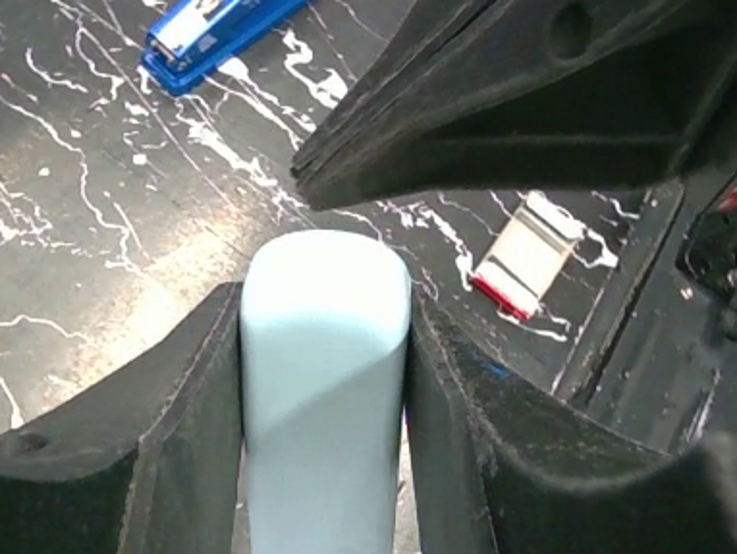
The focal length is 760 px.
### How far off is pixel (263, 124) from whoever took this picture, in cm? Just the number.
42.5

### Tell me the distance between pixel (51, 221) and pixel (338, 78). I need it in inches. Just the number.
7.3

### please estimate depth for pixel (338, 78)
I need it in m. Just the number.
0.449

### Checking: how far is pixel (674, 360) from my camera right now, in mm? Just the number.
461

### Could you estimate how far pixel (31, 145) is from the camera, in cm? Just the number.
38.2

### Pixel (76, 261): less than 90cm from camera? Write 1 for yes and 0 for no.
1

